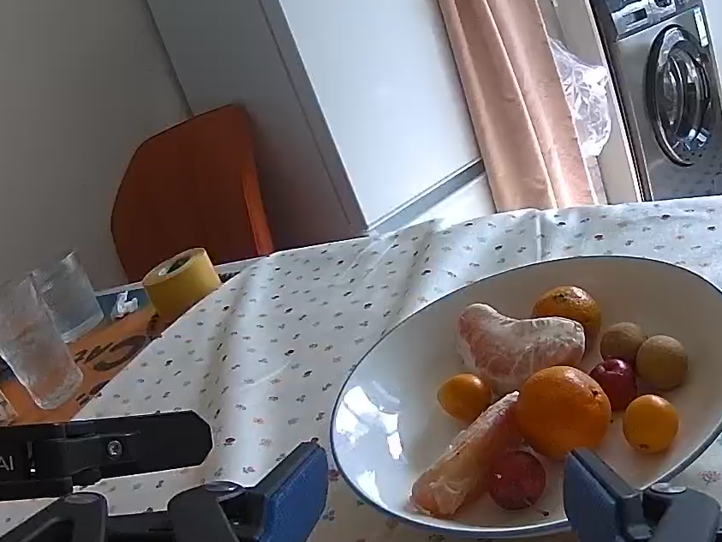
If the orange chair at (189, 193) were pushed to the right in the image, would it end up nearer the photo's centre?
Yes
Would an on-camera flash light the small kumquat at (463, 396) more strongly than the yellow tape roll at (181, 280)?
Yes
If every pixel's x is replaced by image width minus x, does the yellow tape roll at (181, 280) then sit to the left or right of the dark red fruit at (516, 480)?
Right
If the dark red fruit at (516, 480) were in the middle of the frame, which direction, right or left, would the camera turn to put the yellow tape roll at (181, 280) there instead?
Left
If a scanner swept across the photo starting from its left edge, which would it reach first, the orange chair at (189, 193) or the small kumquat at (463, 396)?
The orange chair
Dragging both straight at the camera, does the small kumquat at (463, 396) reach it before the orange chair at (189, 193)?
Yes
